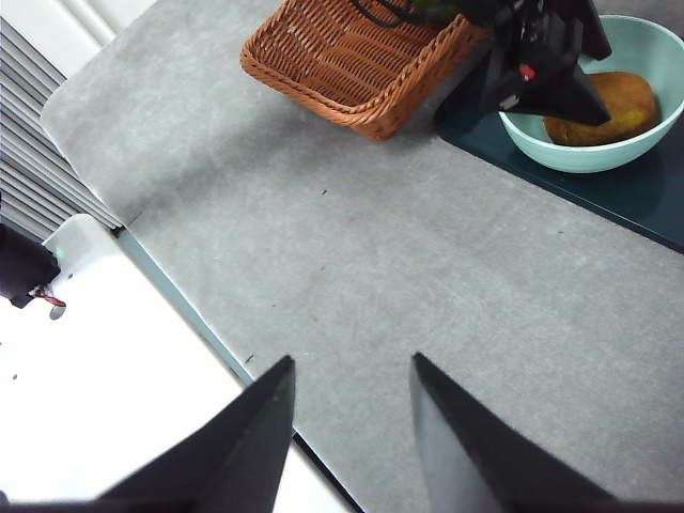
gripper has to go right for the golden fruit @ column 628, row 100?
Yes.
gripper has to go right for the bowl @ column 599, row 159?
Yes.
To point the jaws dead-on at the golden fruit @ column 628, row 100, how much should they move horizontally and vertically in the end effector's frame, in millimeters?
Move 178 mm to the right and 52 mm up.
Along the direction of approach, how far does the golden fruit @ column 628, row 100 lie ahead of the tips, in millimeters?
That'd be 221 mm.
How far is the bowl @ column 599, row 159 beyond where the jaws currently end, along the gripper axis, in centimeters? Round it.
20 cm along the approach axis.
